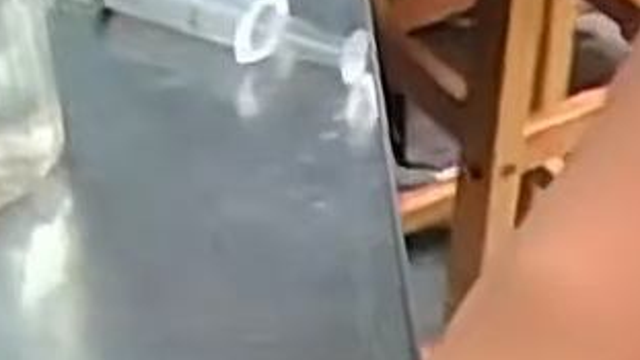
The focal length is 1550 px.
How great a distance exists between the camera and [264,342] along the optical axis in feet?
1.24

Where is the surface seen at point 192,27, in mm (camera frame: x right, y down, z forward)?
(-39, -46, 473)

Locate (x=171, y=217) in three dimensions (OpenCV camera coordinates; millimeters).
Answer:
(-40, 10, 413)

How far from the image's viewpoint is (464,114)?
113.0 centimetres

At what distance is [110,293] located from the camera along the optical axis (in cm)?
38.9

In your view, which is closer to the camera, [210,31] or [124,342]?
[124,342]

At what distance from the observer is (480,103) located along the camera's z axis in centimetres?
113.5

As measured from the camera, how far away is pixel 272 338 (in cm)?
38.1

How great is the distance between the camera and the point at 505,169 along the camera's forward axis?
1.07 metres

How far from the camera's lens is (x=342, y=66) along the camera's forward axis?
45.6cm

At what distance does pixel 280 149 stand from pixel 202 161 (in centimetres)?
2.3

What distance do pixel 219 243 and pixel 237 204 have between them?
0.052 ft

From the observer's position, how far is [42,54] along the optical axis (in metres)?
0.40

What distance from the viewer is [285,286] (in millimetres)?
397

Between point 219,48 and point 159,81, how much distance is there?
0.069ft

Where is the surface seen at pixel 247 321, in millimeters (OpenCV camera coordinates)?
(-18, 35, 383)

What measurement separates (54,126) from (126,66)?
0.07m

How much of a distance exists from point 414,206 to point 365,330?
43.39 inches

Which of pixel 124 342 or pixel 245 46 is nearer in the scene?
pixel 124 342
